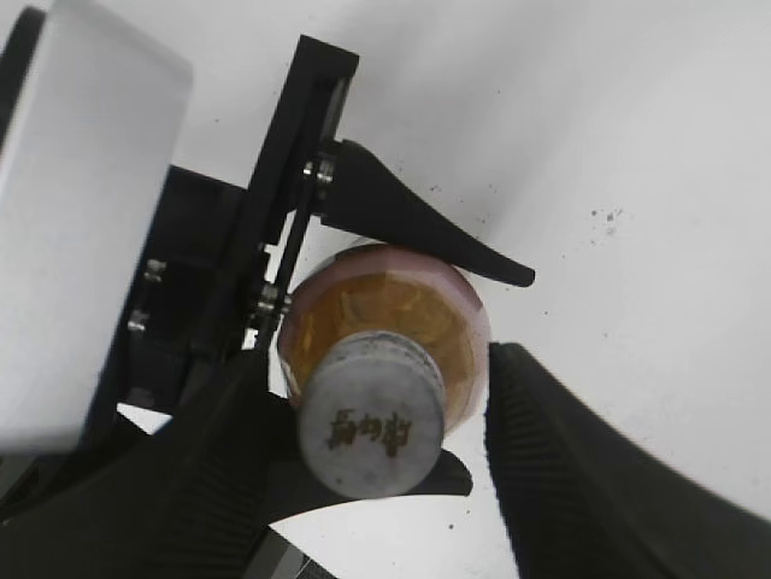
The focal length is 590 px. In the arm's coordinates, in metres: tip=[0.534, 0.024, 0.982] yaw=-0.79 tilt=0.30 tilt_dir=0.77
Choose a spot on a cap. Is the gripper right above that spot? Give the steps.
Cap: pixel (369, 430)
Where the gripper would land: (382, 391)
Error right in the picture ≈ -0.003 m
Error up in the picture ≈ -0.007 m
Picture right, in the arm's axes = (cos(yaw), sin(yaw)) = (cos(-0.79), sin(-0.79)) = (0.704, -0.710)
Picture up, in the arm's axes = (-sin(yaw), cos(yaw)) = (0.710, 0.704)
Move = error right × picture right + error up × picture up = -0.003 × (0.704, -0.710) + (-0.007) × (0.710, 0.704) = (-0.007, -0.003) m
Goal = tip + move = (0.534, 0.024) + (-0.007, -0.003) = (0.527, 0.021) m
Distance to move = √((-0.007)² + (-0.003)²) = 0.008 m
Lined up (within 0.02 m)? 0.008 < 0.02, so yes
